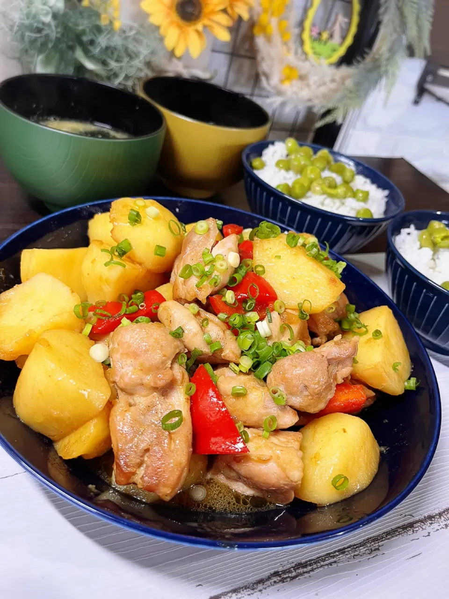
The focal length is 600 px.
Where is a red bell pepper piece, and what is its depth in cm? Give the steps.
Pixel: (212, 419)
Edge pixels: (196, 370), (224, 453)
Span in pixels = √((224 − 196)² + (453 − 370)²) = 88 px
Real span ≈ 4.2 cm
Depth = focal length × real span / span in pixels = 600 × 4.2 / 88 = 28.6 cm
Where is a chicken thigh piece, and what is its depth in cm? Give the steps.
Pixel: (148, 409)
Edge pixels: (142, 324), (161, 498)
Span in pixels = √((161 − 142)² + (498 − 324)²) = 175 px
Real span ≈ 8.3 cm
Depth = focal length × real span / span in pixels = 600 × 8.3 / 175 = 28.5 cm
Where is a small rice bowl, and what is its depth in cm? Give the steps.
Pixel: (323, 200)
Edge pixels: (261, 157), (384, 209)
Span in pixels = √((384 − 261)² + (209 − 157)²) = 134 px
Real span ≈ 10.9 cm
Depth = focal length × real span / span in pixels = 600 × 10.9 / 134 = 48.8 cm
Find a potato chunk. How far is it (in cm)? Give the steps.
Pixel: (60, 384)
Edge pixels: (48, 436), (74, 332)
Span in pixels = √((74 − 48)² + (436 − 332)²) = 107 px
Real span ≈ 5.0 cm
Depth = focal length × real span / span in pixels = 600 × 5.0 / 107 = 28.0 cm
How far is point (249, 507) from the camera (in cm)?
29.1
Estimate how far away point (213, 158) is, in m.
0.48
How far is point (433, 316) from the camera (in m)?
0.39
